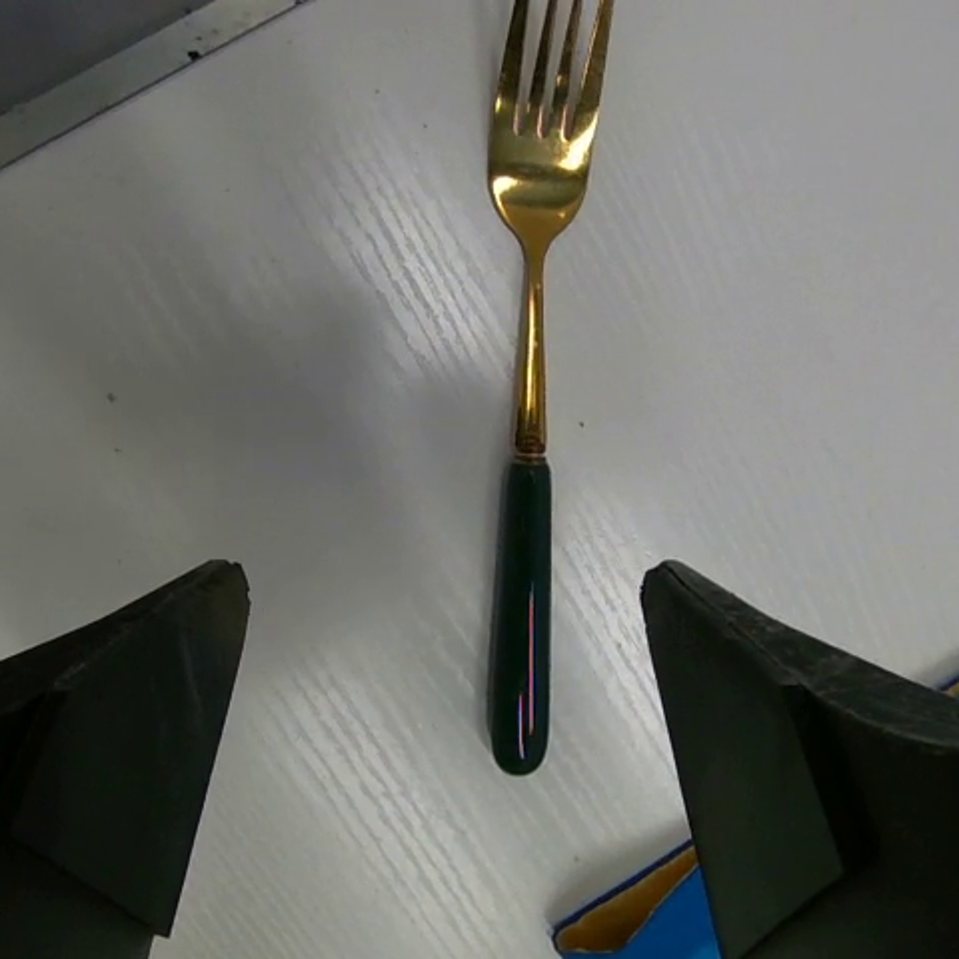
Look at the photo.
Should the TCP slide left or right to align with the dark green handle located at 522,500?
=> Right.
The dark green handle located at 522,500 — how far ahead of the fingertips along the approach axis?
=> 36 millimeters.
